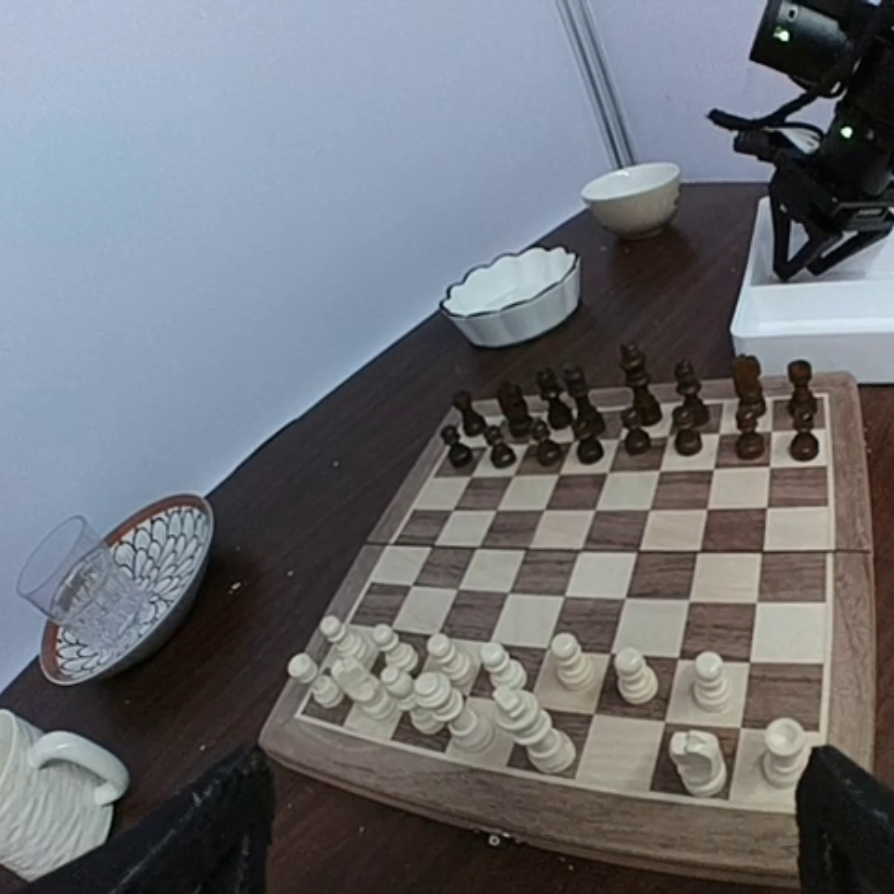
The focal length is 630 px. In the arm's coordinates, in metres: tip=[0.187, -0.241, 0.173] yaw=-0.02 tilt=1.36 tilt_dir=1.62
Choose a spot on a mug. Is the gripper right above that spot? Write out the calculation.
Mug: at (27, 796)
Going straight down, the gripper lands: below the image
Gap right in the image ≈ -0.341 m
Gap up in the image ≈ 0.035 m
Image right, in the arm's axes = (cos(yaw), sin(yaw)) = (cos(-0.02), sin(-0.02)) = (1.000, -0.020)
Image up, in the arm's axes = (-sin(yaw), cos(yaw)) = (0.020, 1.000)
Move = gap right * image right + gap up * image up = -0.341 * (1.000, -0.020) + 0.035 * (0.020, 1.000) = (-0.340, 0.042) m
New position = tip + move = (0.187, -0.241) + (-0.340, 0.042) = (-0.153, -0.199) m
Length of the move = sqrt((-0.340)^2 + 0.042^2) = 0.343 m
Lined up (within 0.02 m)? 0.343 >= 0.02, so no
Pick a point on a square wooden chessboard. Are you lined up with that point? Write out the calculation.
Square wooden chessboard: at (665, 554)
Going straight down, the gripper lands: below the image
Gap right in the image ≈ 0.023 m
Gap up in the image ≈ 0.169 m
Image right, in the arm's axes = (cos(yaw), sin(yaw)) = (cos(-0.02), sin(-0.02)) = (1.000, -0.020)
Image up, in the arm's axes = (-sin(yaw), cos(yaw)) = (0.020, 1.000)
Move = gap right * image right + gap up * image up = 0.023 * (1.000, -0.020) + 0.169 * (0.020, 1.000) = (0.026, 0.169) m
New position = tip + move = (0.187, -0.241) + (0.026, 0.169) = (0.213, -0.072) m
Length of the move = sqrt(0.026^2 + 0.169^2) = 0.171 m
Lined up (within 0.02 m)? 0.171 >= 0.02, so no
